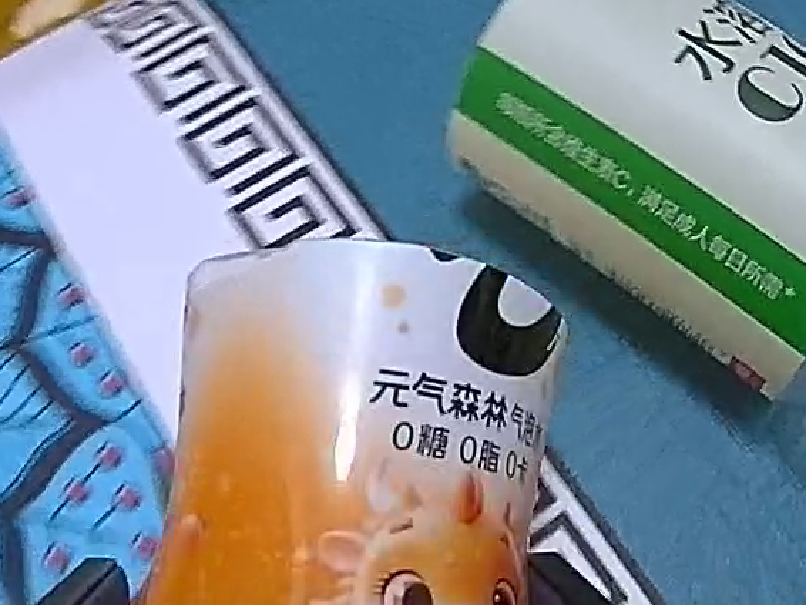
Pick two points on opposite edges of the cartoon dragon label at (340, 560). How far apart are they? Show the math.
Physical span ≈ 4.5 cm
Edge pixels: (160, 551), (527, 570)
Span in pixels = √((527 − 160)² + (570 − 551)²) = 367 px
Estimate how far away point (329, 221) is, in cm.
23.9
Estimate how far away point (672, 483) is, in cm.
20.7
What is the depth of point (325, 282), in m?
0.129
